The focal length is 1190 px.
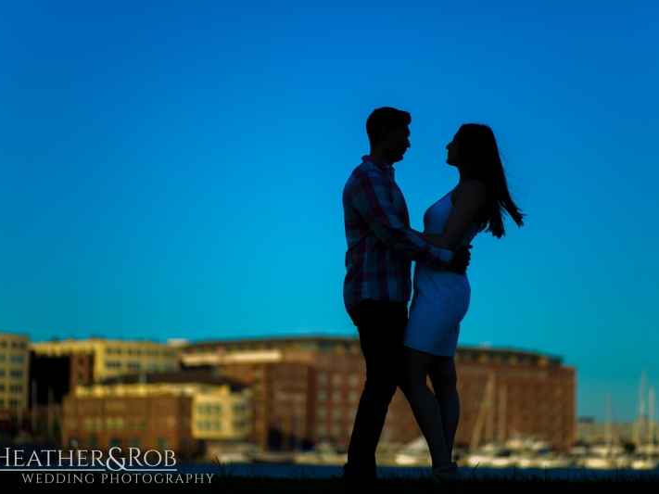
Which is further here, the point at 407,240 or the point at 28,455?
the point at 28,455

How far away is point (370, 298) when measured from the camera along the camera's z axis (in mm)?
7076

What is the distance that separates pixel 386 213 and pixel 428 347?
33.4 inches

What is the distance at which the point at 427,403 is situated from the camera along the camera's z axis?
285 inches

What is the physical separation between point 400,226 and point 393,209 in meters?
0.20

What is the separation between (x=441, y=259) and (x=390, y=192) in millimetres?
547

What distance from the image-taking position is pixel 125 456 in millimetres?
9443

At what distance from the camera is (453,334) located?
7.31m

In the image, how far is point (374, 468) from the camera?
7.15 meters

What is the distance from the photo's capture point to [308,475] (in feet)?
27.2

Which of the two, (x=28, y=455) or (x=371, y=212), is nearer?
(x=371, y=212)

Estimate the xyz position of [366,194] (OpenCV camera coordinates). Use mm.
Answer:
(222, -317, 7150)

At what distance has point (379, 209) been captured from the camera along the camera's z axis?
23.2 feet

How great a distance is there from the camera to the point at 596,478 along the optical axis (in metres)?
7.48

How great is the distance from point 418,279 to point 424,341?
385 millimetres

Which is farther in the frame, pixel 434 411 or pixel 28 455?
pixel 28 455

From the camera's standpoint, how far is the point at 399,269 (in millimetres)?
7155

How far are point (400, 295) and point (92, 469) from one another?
2113 mm

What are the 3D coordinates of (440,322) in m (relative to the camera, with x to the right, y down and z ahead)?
(0.67, 0.45, 7.16)

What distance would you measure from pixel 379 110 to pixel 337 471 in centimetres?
305

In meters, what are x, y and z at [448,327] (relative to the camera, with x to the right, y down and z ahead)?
(0.72, 0.49, 7.19)
